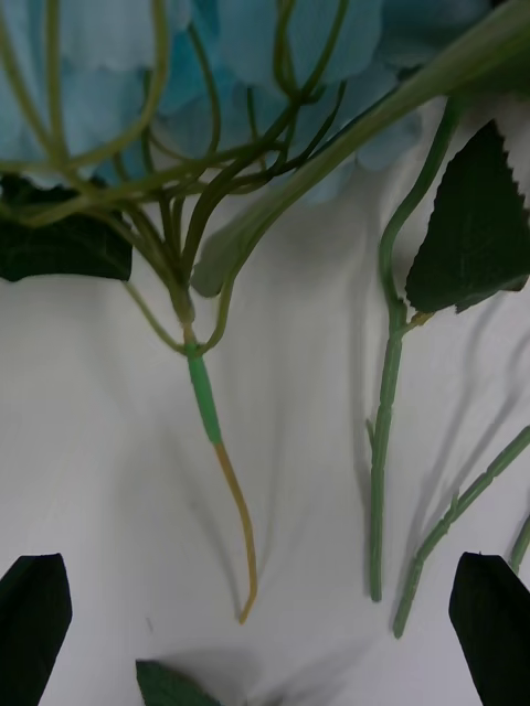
more distant of the spot at pixel (334, 563) / the spot at pixel (74, 607): The spot at pixel (334, 563).
farther target (the spot at pixel (295, 695), the spot at pixel (17, 388)): The spot at pixel (295, 695).
viewer distance to the spot at pixel (422, 510): 215mm.
Euclidean the spot at pixel (422, 510)–the spot at pixel (334, 563): 51mm.
the spot at pixel (406, 368)/the spot at pixel (102, 395) closer to camera: The spot at pixel (102, 395).
